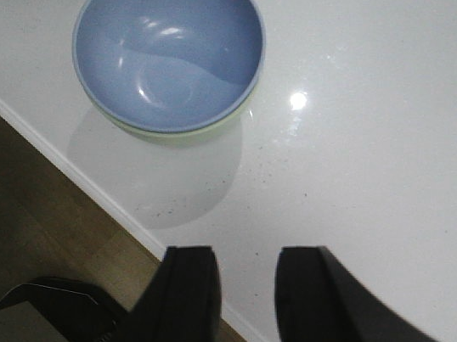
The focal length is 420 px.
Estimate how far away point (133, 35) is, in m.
0.340
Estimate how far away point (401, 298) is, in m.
0.305
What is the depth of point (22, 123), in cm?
34.8
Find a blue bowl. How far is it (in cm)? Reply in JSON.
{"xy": [167, 43], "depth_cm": 35.6}
